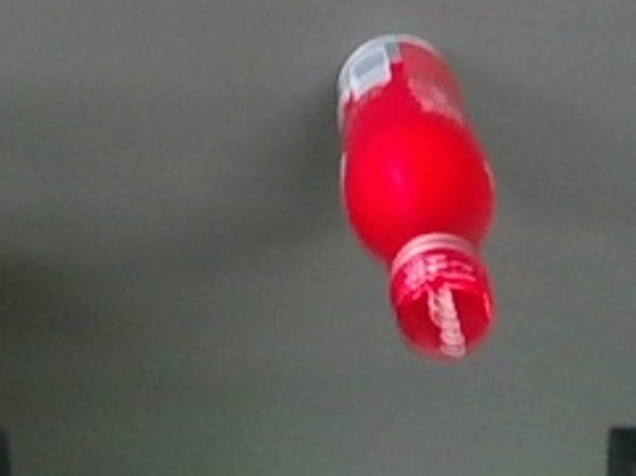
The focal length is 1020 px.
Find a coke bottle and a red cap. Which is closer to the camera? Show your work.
Coke bottle: pixel (416, 169), depth ≈ 32.8 cm
Red cap: pixel (440, 280), depth ≈ 28.8 cm
Depths: 28.8 < 32.8
Closer to the camera: red cap
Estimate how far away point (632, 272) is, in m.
0.479
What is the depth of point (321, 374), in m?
0.485
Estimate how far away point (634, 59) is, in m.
0.445
